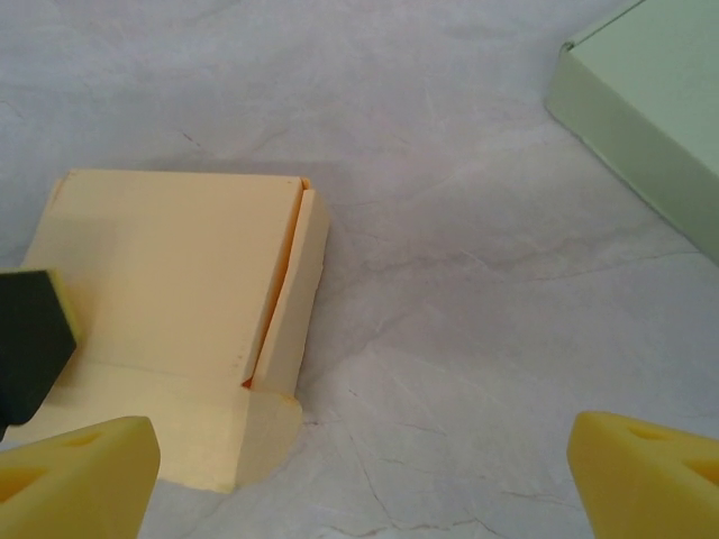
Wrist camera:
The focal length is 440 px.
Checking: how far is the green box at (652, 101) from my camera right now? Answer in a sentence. The camera is separated from the green box at (652, 101) by 19.0 centimetres.
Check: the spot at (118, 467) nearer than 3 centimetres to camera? No.
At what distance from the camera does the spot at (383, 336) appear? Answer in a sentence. The spot at (383, 336) appears at a camera distance of 22.2 centimetres.
